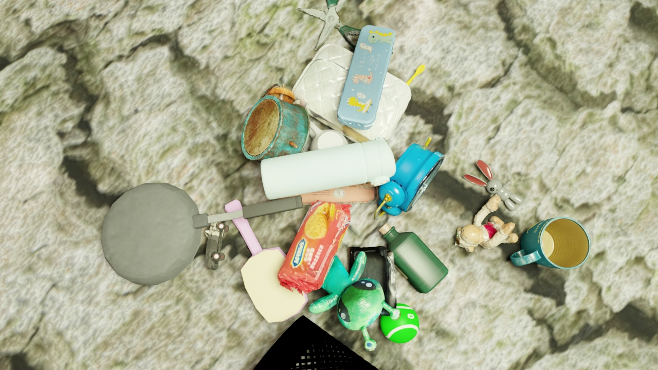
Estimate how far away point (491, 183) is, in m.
0.838
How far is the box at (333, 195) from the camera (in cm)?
83.3
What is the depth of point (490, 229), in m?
0.790
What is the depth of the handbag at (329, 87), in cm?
83.9
